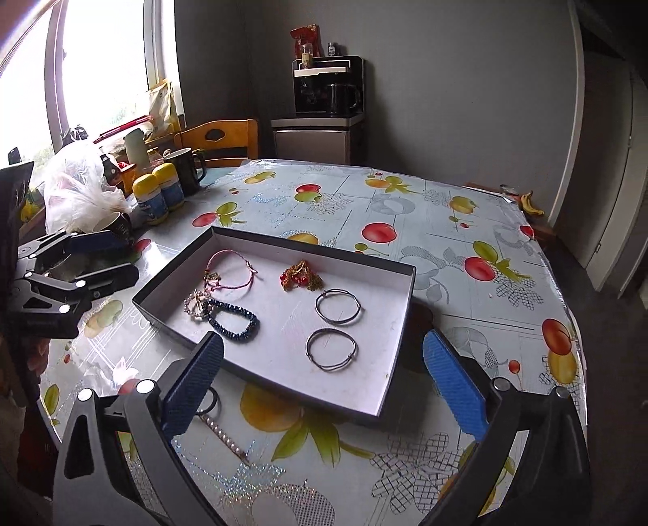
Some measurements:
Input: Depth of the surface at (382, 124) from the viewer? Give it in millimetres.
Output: ~1203 mm
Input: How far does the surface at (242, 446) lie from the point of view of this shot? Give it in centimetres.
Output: ~16.1 cm
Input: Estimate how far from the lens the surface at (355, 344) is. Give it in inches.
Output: ~9.2 in
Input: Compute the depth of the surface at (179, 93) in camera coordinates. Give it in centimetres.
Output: ~81.6 cm
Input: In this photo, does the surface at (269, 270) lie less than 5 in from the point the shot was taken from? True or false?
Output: False
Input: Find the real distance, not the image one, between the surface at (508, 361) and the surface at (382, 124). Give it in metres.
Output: ~1.354 m
